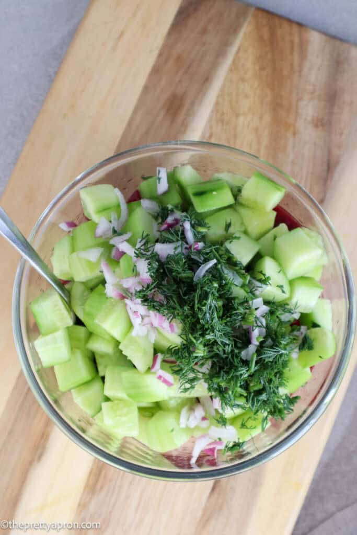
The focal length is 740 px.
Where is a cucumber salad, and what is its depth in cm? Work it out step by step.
Location: (186, 310)
Edges: (43, 365), (323, 248)
Apparent span = √((323 − 43)² + (365 − 248)²) = 303 px
Physical span ≈ 16.5 cm
Depth = focal length × physical span ÷ apparent span = 740 × 16.5 ÷ 303 = 40.3 cm
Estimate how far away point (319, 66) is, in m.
0.472
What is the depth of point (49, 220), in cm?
42.9
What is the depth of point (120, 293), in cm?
39.5
